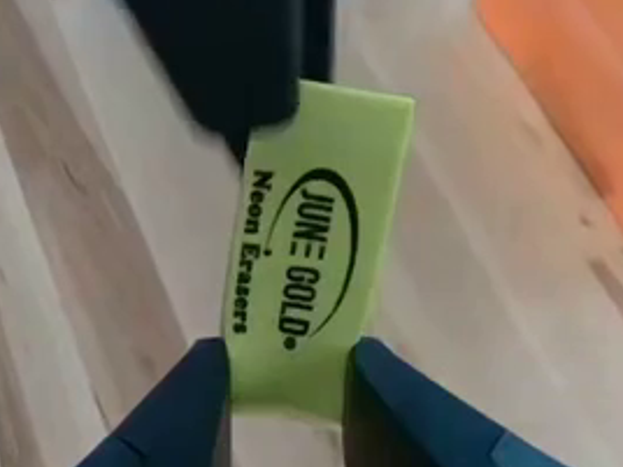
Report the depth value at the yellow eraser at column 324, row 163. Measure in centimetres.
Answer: It's roughly 10.2 cm from the lens.
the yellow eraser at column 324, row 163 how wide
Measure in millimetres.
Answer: Probably around 20 mm.
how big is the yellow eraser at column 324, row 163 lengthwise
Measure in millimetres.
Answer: Looks like 44 mm.
